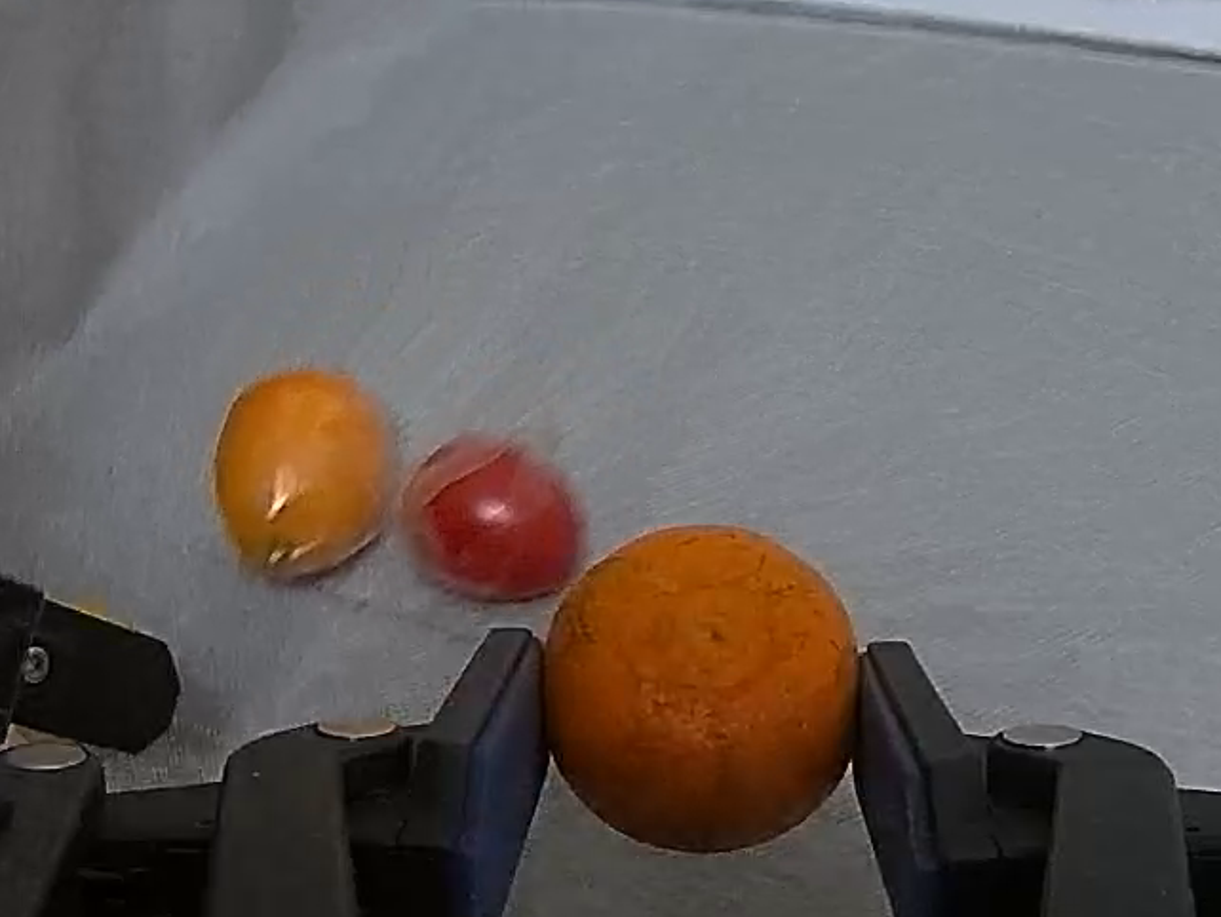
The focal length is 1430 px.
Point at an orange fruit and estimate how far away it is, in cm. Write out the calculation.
Location: (698, 655)
Edges: (699, 527), (699, 851)
Size in pixels = 851 − 527 = 324 px
Actual size ≈ 3.3 cm
Distance from the camera = focal length × actual size / size in pixels = 1430 × 3.3 / 324 = 14.6 cm
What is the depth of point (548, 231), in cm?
33.5
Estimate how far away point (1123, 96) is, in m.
0.343
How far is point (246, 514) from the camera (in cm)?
25.6
